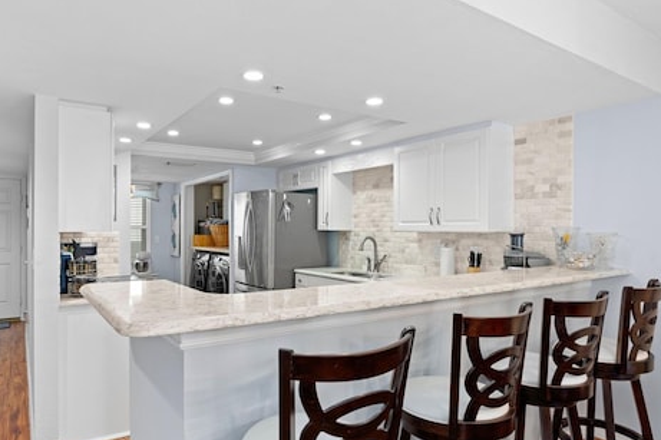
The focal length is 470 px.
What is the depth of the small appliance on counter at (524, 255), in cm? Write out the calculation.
Edge pixels: (503, 262), (552, 262)
Real size ≈ 34.2 cm
Size in pixels = 552 − 503 = 49 px
Distance from the camera = focal length × real size / size in pixels = 470 × 34.2 / 49 = 328.0 cm
